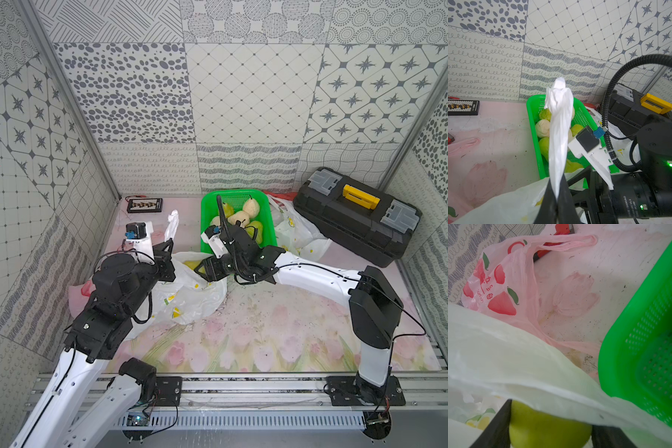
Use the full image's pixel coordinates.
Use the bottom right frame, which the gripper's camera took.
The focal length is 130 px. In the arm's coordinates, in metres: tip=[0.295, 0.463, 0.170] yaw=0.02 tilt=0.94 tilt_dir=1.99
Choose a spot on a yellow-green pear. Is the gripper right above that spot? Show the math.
Yellow-green pear: pixel (546, 423)
Spot straight below the gripper: (550, 404)
Offset right in the image ≈ 0.007 m (measured parallel to the ground, though from here the point appears left of the landing spot)
Offset up in the image ≈ -0.007 m
Image right, in the arm's axes = (cos(yaw), sin(yaw)) = (cos(0.02), sin(0.02)) = (1.000, 0.020)
Image up, in the arm's axes = (-sin(yaw), cos(yaw)) = (-0.020, 1.000)
Move = offset right × image right + offset up × image up = 0.007 × (1.000, 0.020) + (-0.007) × (-0.020, 1.000) = (0.007, -0.007) m
Target = tip + move = (0.295, 0.463) + (0.007, -0.007) = (0.302, 0.456) m
Distance to move = √(0.007² + (-0.007)²) = 0.010 m
Lined up (within 0.02 m)? 0.010 < 0.02, so yes
